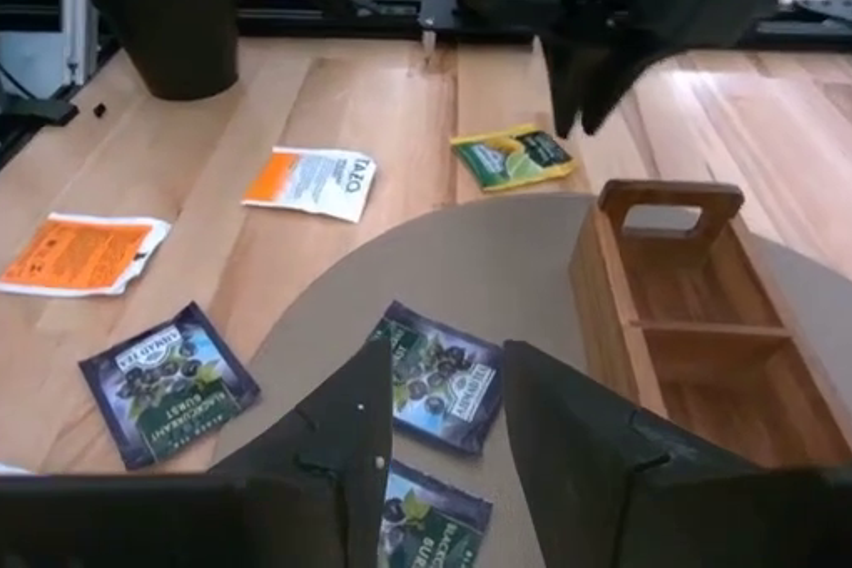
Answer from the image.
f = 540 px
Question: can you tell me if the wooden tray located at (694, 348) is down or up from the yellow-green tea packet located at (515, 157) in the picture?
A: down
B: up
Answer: A: down

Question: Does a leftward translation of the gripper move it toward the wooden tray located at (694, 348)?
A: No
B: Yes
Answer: A: No

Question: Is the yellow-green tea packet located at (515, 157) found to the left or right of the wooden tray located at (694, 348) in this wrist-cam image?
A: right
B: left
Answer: B: left

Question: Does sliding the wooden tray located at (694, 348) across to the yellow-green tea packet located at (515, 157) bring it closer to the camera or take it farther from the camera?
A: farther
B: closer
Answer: A: farther

